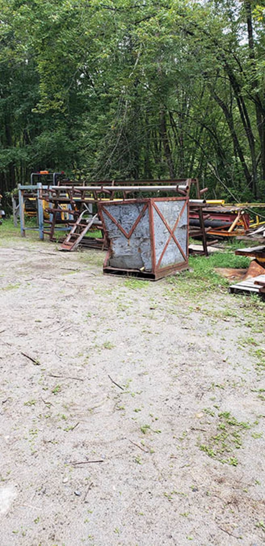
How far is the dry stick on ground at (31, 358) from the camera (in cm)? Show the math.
Endpoints: (21, 351), (39, 365)
True size ≈ 19.3 cm
Size in pixels = √((39 - 21)² + (365 - 351)²) = 23 px
Focal length ≈ 350 px
Distance from the camera = focal length · true size / size in pixels = 350 · 19.3 / 23 = 293.7 cm
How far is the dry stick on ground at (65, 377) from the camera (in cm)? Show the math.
Endpoints: (48, 375), (83, 380)
True size ≈ 28.1 cm
Size in pixels = √((83 - 48)² + (380 - 375)²) = 35 px
Distance from the camera = focal length · true size / size in pixels = 350 · 28.1 / 35 = 281.0 cm
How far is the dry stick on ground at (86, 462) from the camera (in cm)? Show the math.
Endpoints: (70, 464), (103, 460)
True size ≈ 18.0 cm
Size in pixels = √((103 - 70)² + (464 - 460)²) = 33 px
Distance from the camera = focal length · true size / size in pixels = 350 · 18.0 / 33 = 190.9 cm
